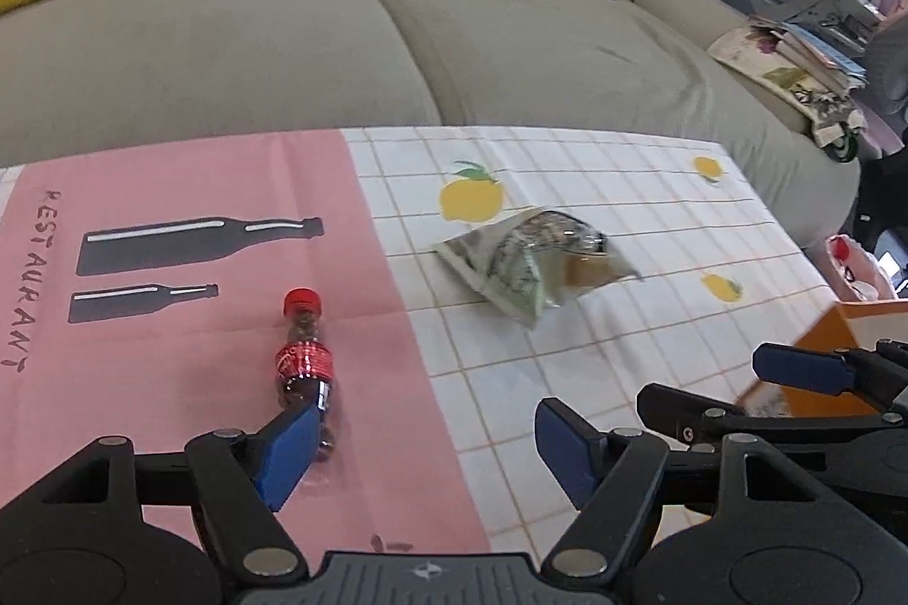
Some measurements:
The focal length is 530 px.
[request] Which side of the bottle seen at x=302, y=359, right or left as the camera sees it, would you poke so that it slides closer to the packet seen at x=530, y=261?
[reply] left
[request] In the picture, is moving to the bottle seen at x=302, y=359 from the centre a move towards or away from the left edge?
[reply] towards
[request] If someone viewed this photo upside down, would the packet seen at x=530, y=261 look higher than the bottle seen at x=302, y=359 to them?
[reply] no
